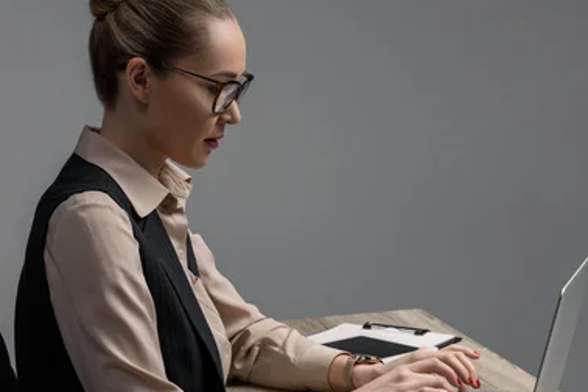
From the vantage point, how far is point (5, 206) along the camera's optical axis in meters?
3.51

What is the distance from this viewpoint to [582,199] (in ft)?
14.8

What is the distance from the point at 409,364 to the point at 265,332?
329 mm

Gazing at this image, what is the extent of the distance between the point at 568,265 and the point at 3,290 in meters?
2.12

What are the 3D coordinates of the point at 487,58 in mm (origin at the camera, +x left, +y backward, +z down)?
(-668, -4268, -475)

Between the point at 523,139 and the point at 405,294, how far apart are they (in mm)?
696

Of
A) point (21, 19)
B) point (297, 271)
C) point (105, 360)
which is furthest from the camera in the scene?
point (297, 271)

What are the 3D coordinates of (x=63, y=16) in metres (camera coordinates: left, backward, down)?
(0.67, -3.50, -0.52)

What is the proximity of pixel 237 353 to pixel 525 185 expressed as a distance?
97.5 inches

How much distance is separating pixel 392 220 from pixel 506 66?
0.67m

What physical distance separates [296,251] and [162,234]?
2113mm

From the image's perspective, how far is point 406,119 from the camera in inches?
164

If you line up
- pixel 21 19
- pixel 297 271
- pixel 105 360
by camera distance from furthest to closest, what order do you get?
pixel 297 271 → pixel 21 19 → pixel 105 360

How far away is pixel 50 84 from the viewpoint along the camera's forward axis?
351 cm

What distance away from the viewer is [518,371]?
7.16ft

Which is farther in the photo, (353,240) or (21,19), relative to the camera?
(353,240)

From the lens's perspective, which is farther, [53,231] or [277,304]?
[277,304]

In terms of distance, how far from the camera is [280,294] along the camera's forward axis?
13.3 feet

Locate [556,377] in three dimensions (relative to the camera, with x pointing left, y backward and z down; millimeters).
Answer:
(-418, -1980, 289)

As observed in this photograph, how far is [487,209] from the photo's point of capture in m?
4.38

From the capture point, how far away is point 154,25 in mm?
1837

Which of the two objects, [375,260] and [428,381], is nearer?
[428,381]

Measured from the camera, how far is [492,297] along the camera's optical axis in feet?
14.7
